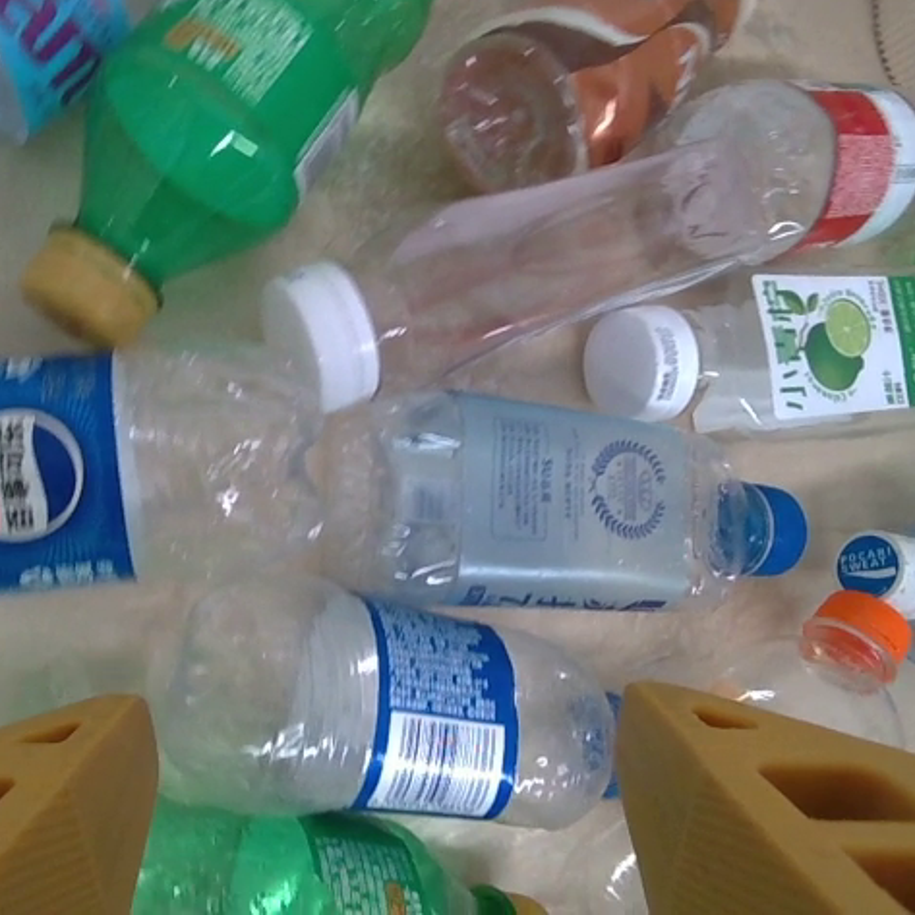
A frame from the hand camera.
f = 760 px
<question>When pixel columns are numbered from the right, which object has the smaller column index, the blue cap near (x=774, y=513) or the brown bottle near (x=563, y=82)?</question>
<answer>the blue cap</answer>
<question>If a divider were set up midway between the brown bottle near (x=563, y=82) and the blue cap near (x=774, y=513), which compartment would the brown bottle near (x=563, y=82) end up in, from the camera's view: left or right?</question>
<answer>left</answer>
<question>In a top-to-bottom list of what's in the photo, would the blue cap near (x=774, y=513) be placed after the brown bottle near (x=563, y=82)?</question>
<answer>yes</answer>
